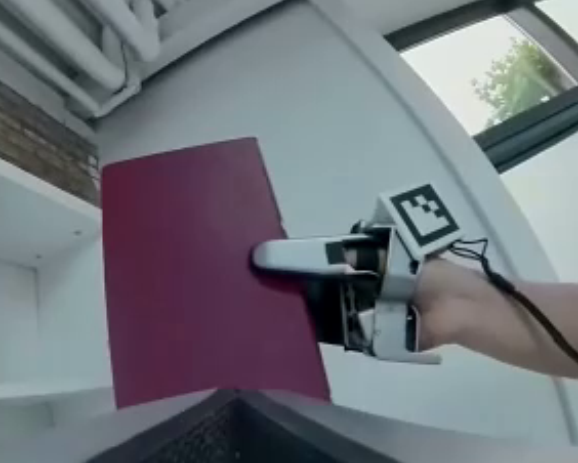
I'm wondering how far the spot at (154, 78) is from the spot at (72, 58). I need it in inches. 18.8 in
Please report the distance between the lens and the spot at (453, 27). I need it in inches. 50.6 in
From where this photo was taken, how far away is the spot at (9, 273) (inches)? 19.3 in
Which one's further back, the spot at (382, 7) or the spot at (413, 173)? The spot at (382, 7)
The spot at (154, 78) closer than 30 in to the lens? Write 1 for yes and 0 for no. 0
